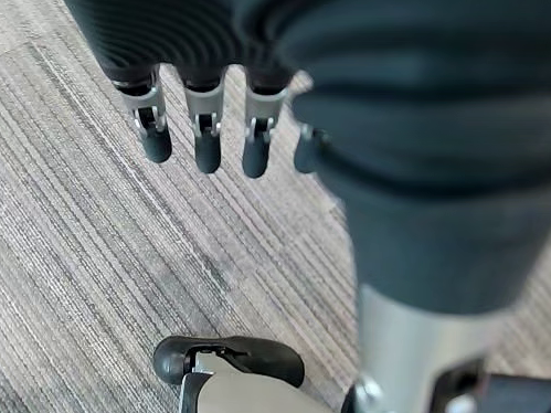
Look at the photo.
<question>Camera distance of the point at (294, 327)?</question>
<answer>43.2cm</answer>
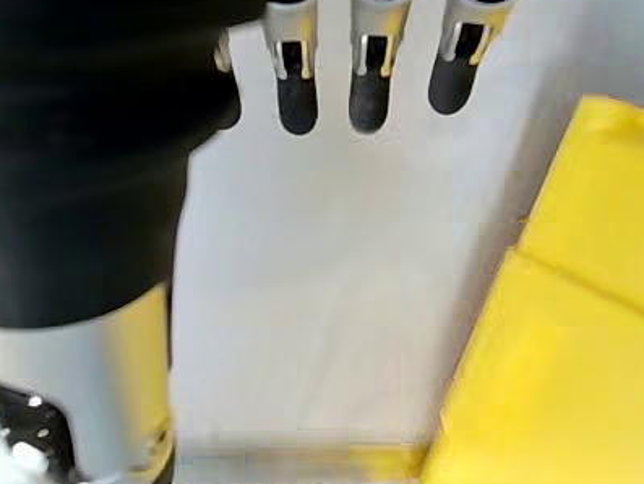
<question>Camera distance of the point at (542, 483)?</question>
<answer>30.7cm</answer>
